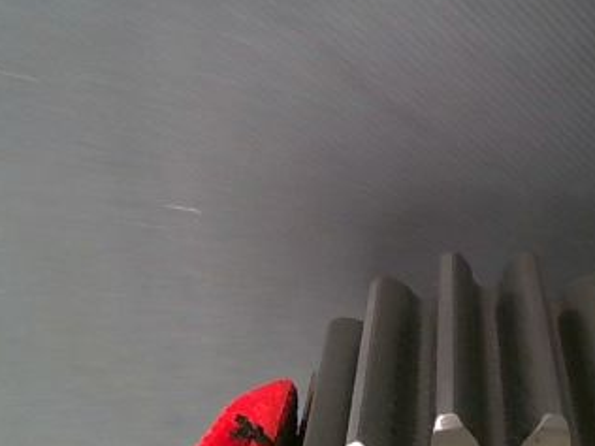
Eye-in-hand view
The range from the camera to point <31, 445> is 164 mm.
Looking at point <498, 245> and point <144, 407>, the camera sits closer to point <498, 245>.
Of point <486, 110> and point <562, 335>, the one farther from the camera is point <486, 110>.
